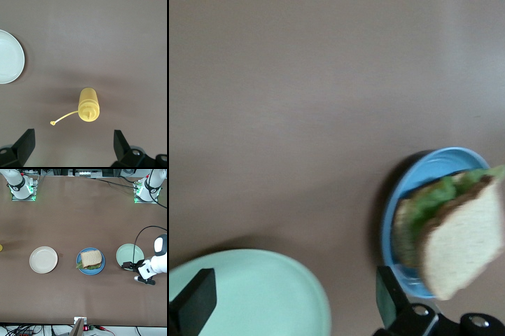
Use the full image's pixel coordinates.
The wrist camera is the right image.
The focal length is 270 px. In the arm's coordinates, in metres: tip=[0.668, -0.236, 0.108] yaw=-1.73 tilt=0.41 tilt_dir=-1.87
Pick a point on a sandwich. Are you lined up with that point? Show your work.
Sandwich: at (459, 238)
Going straight down, the gripper lands at: (258, 218)
Error right in the picture ≈ 0.230 m
Error up in the picture ≈ -0.047 m
Picture right, in the arm's axes = (cos(yaw), sin(yaw)) = (cos(-1.73), sin(-1.73)) = (-0.159, -0.987)
Picture up, in the arm's axes = (-sin(yaw), cos(yaw)) = (0.987, -0.159)
Move = error right × picture right + error up × picture up = 0.230 × (-0.159, -0.987) + (-0.047) × (0.987, -0.159) = (-0.083, -0.220) m
New position = tip + move = (0.668, -0.236) + (-0.083, -0.220) = (0.585, -0.456) m
Length of the move = √((-0.083)² + (-0.220)²) = 0.235 m
Lined up (within 0.02 m)? 0.235 ≥ 0.02, so no
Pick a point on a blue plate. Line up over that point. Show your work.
Blue plate: at (419, 175)
Going straight down, the gripper lands at: (258, 218)
Error right in the picture ≈ 0.208 m
Error up in the picture ≈ 0.026 m
Picture right, in the arm's axes = (cos(yaw), sin(yaw)) = (cos(-1.73), sin(-1.73)) = (-0.159, -0.987)
Picture up, in the arm's axes = (-sin(yaw), cos(yaw)) = (0.987, -0.159)
Move = error right × picture right + error up × picture up = 0.208 × (-0.159, -0.987) + 0.026 × (0.987, -0.159) = (-0.007, -0.209) m
New position = tip + move = (0.668, -0.236) + (-0.007, -0.209) = (0.661, -0.445) m
Length of the move = √((-0.007)² + (-0.209)²) = 0.209 m
Lined up before the move (within 0.02 m)? 0.209 ≥ 0.02, so no
